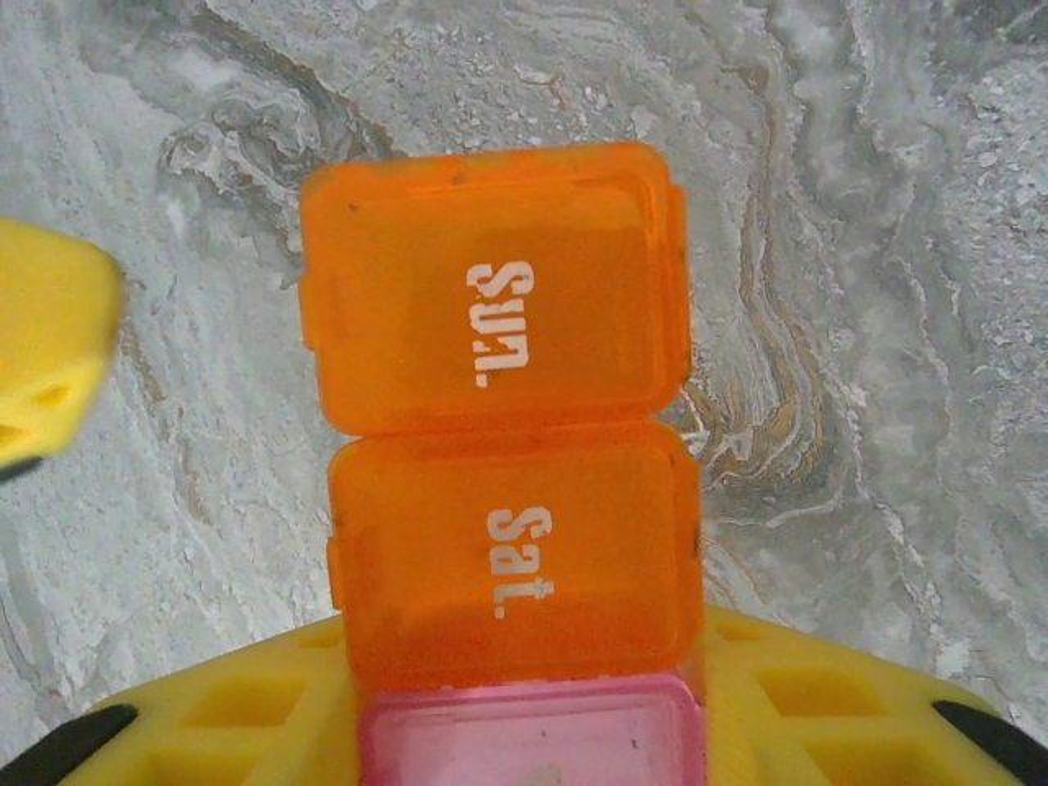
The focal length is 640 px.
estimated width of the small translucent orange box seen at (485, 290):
3 cm.
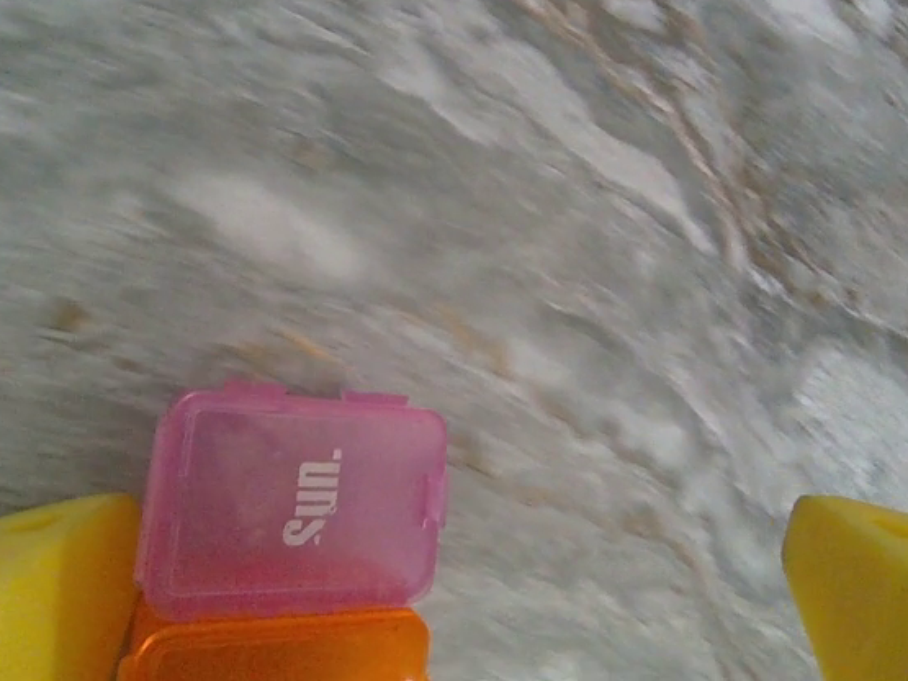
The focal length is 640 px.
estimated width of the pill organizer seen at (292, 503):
3 cm.
